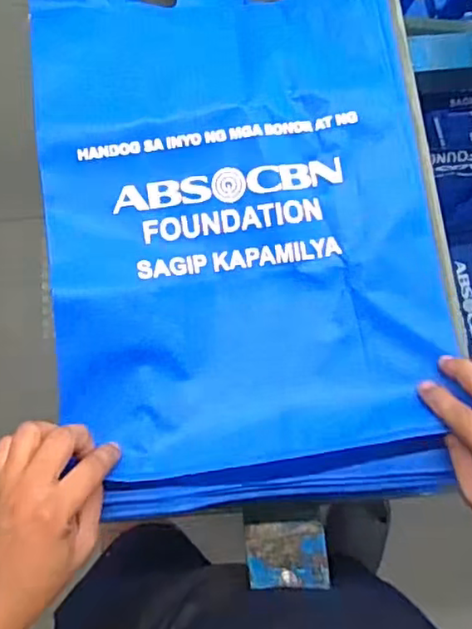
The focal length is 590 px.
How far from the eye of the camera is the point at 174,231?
0.515 metres

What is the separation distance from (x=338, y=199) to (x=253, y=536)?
32.8 centimetres

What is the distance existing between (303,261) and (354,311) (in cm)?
5.9

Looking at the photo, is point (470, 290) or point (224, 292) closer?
point (224, 292)

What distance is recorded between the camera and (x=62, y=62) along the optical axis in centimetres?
50.2

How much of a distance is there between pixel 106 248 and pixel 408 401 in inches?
10.85

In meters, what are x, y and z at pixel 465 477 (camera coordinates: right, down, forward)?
(0.164, 0.110, 0.467)

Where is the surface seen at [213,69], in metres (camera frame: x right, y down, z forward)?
(-0.021, -0.234, 0.528)

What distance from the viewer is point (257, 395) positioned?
51.7 cm

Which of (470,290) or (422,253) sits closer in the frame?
(422,253)

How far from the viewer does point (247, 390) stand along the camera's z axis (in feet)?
1.701

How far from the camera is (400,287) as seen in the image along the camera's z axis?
1.666 feet

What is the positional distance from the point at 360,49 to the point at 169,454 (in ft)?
1.290

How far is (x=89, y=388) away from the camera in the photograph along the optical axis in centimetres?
49.3

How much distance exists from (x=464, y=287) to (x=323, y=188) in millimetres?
1021

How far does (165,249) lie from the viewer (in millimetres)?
513

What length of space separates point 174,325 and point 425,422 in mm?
212

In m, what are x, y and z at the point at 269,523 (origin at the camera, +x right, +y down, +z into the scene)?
(0.030, 0.190, 0.617)

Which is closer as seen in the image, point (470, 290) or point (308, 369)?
point (308, 369)

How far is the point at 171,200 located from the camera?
511mm

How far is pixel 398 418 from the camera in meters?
0.502
